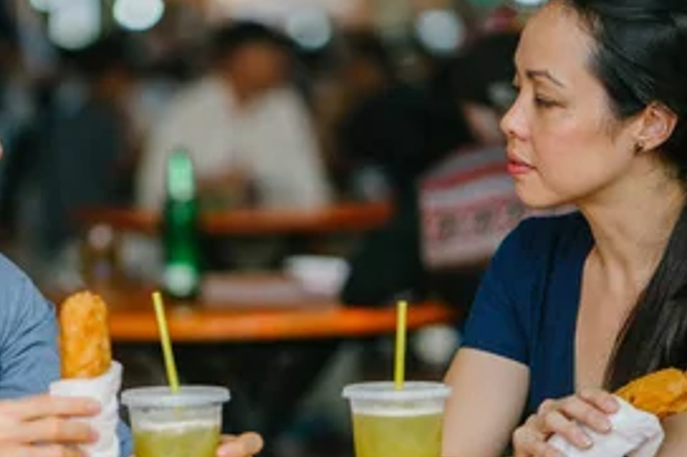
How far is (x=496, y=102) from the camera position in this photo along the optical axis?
5237 millimetres

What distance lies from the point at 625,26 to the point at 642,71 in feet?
0.19

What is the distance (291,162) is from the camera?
9584mm

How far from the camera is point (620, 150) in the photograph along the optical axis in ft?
8.66

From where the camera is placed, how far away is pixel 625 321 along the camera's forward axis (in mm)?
2658

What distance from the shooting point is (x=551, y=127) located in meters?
2.64

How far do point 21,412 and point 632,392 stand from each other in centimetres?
64

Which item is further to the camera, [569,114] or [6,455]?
[569,114]

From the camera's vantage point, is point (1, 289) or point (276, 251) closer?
point (1, 289)

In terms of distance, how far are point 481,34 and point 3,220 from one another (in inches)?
297

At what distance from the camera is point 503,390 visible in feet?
9.07

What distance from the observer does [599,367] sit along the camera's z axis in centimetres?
268

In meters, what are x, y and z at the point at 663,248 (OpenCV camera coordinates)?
(0.39, 0.02, 2.68)

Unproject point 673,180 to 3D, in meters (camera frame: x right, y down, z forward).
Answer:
(0.40, -0.06, 2.70)

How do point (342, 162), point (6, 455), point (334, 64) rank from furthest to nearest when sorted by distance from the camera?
point (334, 64) > point (342, 162) > point (6, 455)

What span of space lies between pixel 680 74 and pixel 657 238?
0.68 ft

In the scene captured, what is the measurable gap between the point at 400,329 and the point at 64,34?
86.6ft

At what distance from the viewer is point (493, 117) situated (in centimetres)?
528

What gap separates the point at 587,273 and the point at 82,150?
29.1 ft

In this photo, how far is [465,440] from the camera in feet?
8.96

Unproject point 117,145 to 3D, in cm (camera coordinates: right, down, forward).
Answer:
(-119, -44, 1156)

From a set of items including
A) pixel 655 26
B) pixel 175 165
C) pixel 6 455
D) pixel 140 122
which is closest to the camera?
pixel 6 455

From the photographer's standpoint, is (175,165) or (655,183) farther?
(175,165)
